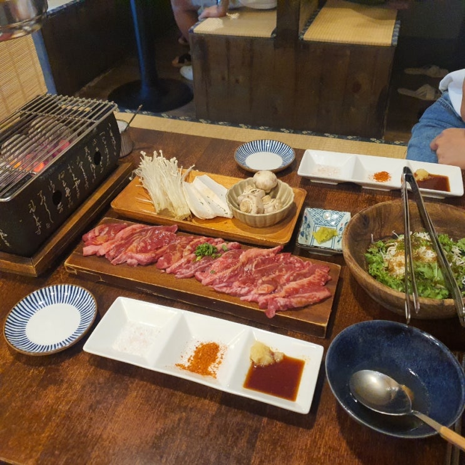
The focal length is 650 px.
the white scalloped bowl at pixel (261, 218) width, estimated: 8.8 centimeters
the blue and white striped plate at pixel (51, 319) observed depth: 78.0 centimeters
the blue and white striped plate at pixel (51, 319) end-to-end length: 11.6 centimeters
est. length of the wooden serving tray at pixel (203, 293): 33.1 centimeters
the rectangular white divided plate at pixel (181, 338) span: 25.9 centimeters
